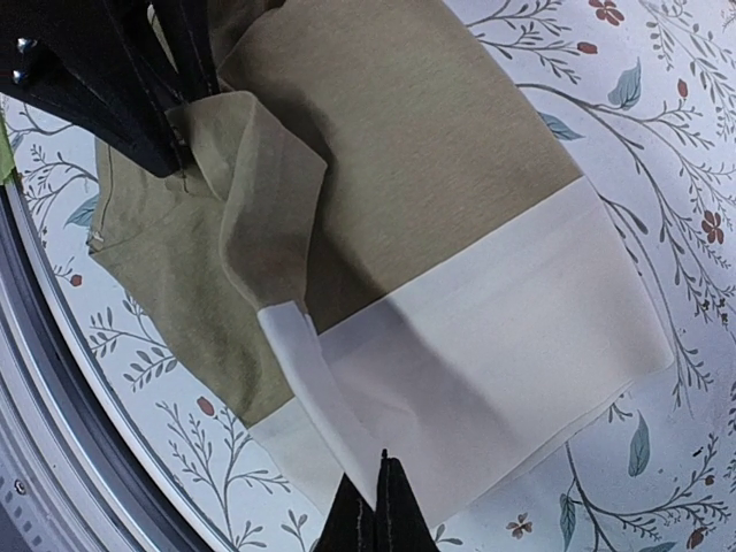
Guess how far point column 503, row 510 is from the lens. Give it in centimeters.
It's about 12.2 cm away.
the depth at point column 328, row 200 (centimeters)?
It's roughly 12.8 cm from the lens.
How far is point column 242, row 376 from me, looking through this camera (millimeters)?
130 mm or so.
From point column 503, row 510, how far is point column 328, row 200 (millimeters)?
Best guess: 128 mm.
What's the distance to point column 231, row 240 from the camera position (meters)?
Looks like 0.096 m.
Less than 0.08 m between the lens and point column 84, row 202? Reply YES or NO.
NO.
